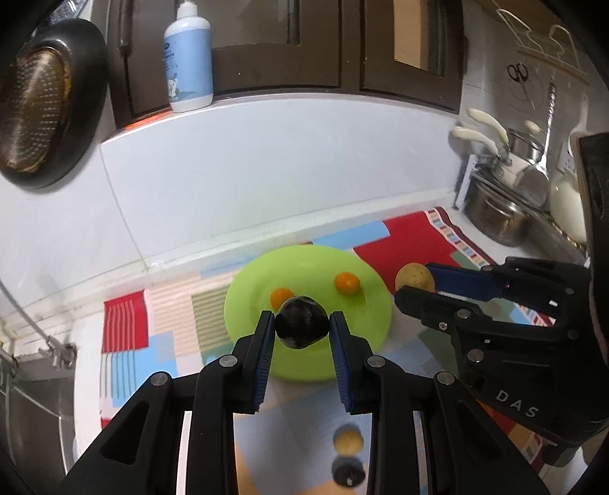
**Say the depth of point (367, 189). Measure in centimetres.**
approximately 40.1 cm

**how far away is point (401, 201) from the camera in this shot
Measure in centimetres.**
approximately 44.8 cm

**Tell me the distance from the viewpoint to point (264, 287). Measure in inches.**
approximately 12.8 in

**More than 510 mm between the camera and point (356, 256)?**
nope

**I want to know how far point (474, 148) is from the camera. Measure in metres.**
approximately 0.453 m

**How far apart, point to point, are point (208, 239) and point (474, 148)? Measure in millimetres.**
approximately 675 mm

